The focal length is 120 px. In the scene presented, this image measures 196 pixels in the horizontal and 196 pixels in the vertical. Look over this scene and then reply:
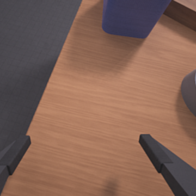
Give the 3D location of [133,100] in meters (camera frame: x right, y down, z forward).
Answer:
(0.048, 0.003, 0.178)

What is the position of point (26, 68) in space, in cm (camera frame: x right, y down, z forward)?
(-51.1, -20.7, 82.0)

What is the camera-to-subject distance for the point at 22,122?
0.69 m

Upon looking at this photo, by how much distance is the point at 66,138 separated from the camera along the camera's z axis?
0.14 m

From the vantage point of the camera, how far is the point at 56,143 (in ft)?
0.46

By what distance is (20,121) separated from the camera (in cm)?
68.7

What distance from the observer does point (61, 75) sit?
0.570 ft

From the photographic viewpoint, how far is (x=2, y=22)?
3.075 feet

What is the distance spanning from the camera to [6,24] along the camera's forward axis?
936mm

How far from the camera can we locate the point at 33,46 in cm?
89.9

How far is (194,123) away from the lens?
18.1 cm
